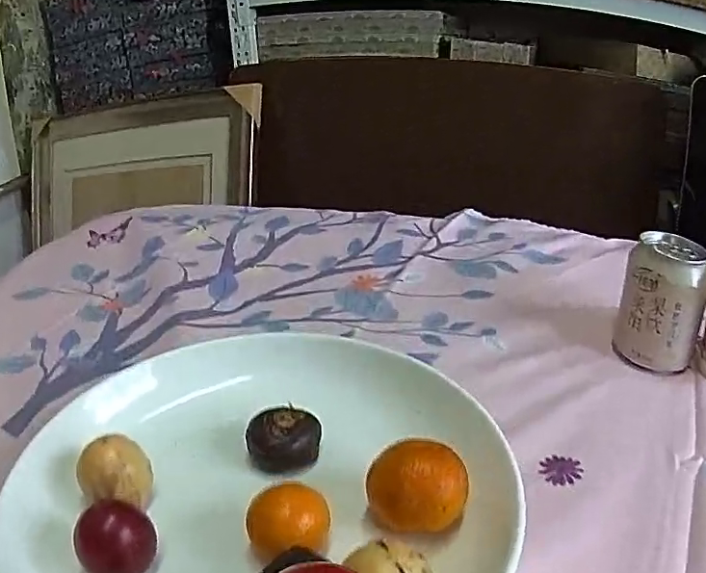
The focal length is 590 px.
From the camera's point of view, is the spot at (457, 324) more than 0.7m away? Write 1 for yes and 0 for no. 0
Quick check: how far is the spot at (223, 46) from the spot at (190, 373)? That's roughly 1.172m.
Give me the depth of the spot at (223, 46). Somewhere near 1.318m.
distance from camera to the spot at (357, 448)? 0.313m or so.
